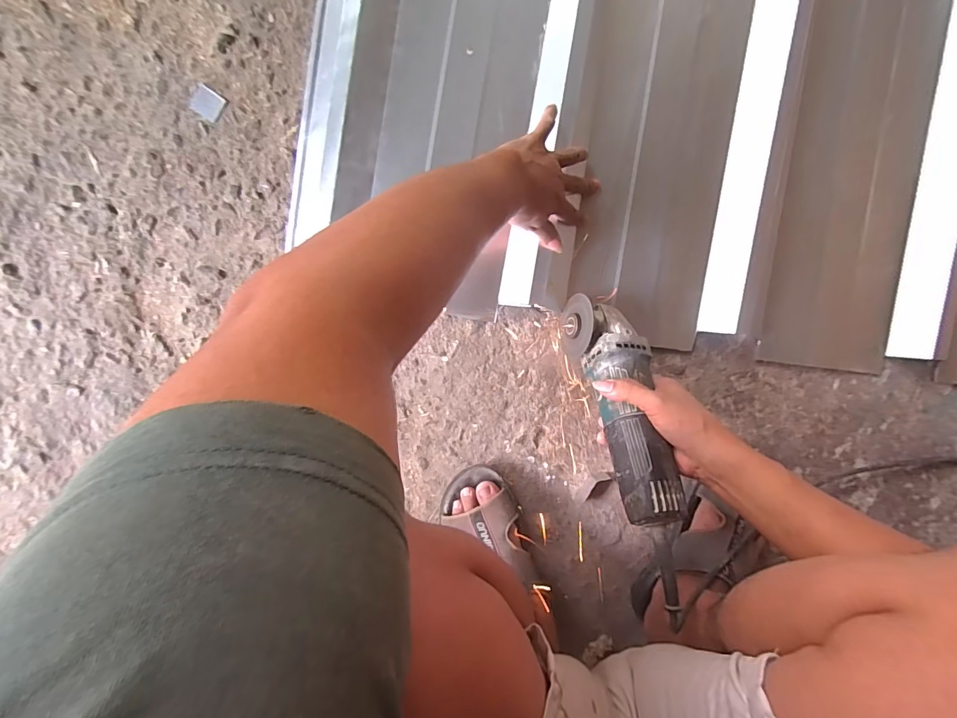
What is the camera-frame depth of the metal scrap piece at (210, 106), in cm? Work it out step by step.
Edge pixels: (191, 92), (221, 114)
True span across the line of sight ≈ 4.3 cm
Span in pixels = √((221 - 191)² + (114 - 92)²) = 37 px
Focal length ≈ 420 px
Distance = focal length · true span / span in pixels = 420 · 4.3 / 37 = 48.8 cm
